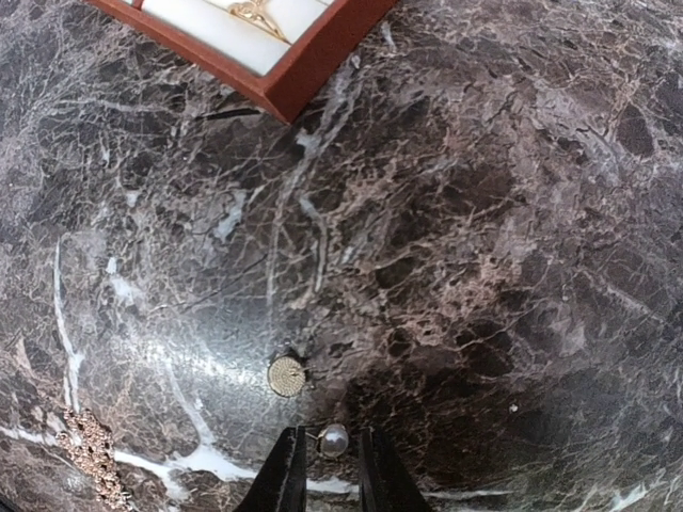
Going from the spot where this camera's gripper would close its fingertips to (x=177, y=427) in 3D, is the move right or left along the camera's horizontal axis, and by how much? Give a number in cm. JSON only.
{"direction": "left", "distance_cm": 5.4}

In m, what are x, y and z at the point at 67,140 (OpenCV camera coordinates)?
(-0.102, -0.045, 0.112)

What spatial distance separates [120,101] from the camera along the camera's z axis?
10.7cm

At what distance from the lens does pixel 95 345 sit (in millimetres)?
113

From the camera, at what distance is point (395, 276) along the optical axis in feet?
0.319

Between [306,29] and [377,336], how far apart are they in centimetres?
8.2

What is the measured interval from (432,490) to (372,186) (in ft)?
0.317

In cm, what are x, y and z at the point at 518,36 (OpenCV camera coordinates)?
(5.7, -6.7, 8.8)

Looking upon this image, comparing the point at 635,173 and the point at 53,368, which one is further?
the point at 53,368

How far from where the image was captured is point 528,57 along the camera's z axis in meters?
0.088

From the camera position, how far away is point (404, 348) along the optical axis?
0.098 meters

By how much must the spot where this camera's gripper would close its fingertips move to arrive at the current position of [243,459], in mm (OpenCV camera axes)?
(-29, 15, 13)

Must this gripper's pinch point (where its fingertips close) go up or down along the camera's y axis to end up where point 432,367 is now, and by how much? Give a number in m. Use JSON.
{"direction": "up", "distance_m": 0.021}

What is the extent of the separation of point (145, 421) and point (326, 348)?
0.246 ft

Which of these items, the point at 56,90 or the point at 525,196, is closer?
the point at 525,196

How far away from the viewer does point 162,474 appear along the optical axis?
0.113 m

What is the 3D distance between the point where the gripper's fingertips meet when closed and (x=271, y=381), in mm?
25

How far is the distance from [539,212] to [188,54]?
4.23 inches

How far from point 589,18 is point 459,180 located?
79mm

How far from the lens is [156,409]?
11.1 centimetres

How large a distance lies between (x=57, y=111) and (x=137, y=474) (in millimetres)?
150

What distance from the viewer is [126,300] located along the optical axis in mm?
110

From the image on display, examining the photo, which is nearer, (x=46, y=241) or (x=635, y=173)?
(x=635, y=173)

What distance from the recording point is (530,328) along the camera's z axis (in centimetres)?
9.2

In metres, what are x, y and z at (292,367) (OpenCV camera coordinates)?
(-0.011, 0.031, 0.099)
